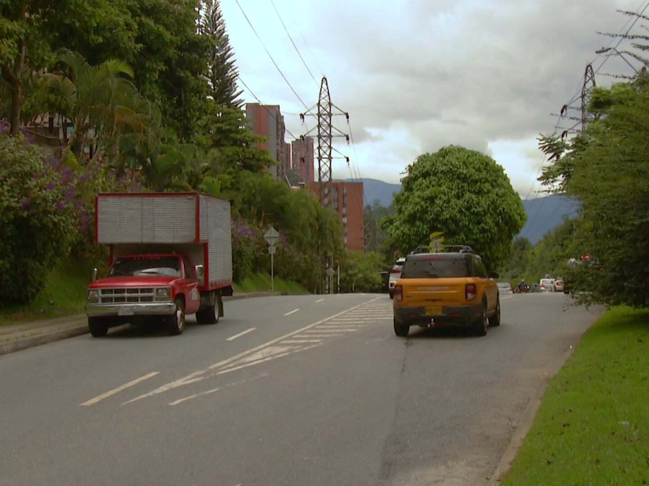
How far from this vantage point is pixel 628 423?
23.8 ft

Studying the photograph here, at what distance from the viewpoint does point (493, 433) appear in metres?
8.27

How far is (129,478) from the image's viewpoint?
21.9ft

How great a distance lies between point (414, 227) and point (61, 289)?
29669 mm

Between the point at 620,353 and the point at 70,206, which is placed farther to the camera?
the point at 70,206

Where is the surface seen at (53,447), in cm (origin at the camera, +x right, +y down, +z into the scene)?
(-260, 197, 773)

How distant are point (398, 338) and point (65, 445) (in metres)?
9.58

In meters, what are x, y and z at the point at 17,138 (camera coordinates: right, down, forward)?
(-7.79, -2.66, 20.45)

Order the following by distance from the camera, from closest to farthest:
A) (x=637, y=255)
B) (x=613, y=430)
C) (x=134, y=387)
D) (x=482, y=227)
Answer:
1. (x=613, y=430)
2. (x=134, y=387)
3. (x=637, y=255)
4. (x=482, y=227)

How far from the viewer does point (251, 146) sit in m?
53.6

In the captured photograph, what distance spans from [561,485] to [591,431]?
1623mm

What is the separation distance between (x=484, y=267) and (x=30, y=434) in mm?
11917

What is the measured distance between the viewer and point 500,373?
39.1 feet

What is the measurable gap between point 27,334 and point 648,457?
535 inches

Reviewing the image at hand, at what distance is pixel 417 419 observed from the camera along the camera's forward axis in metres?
8.87

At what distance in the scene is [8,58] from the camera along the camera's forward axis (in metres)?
19.7

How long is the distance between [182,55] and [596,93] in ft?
59.7

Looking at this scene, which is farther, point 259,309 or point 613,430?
point 259,309

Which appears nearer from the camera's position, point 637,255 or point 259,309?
point 637,255

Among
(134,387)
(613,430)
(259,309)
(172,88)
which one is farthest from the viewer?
(172,88)

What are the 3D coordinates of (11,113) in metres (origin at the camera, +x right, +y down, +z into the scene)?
(-9.57, -3.97, 24.62)

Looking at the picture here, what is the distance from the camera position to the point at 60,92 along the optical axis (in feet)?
91.4

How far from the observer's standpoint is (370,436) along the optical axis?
8.11 metres
